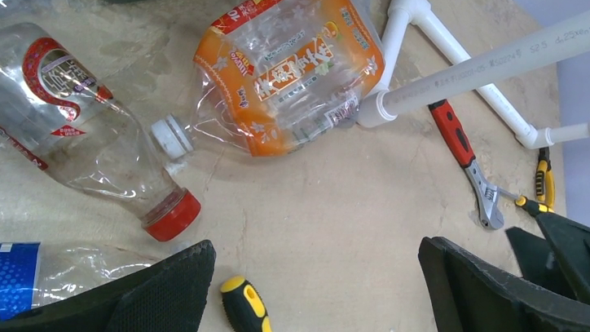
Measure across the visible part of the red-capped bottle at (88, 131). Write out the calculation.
True size ≈ 6.0 cm
Edge pixels: (51, 175), (116, 99)
Size in the image = √((116 - 51)² + (175 - 99)²) = 100 px
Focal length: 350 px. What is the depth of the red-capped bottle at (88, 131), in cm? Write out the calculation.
Distance from the camera = focal length × true size / size in the image = 350 × 6.0 / 100 = 21.0 cm
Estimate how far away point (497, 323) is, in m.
0.09
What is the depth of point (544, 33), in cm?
24.4
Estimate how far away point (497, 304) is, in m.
0.09
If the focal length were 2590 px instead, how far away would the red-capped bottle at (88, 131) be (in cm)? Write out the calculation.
Distance from the camera = focal length × true size / size in the image = 2590 × 6.0 / 100 = 155.4 cm
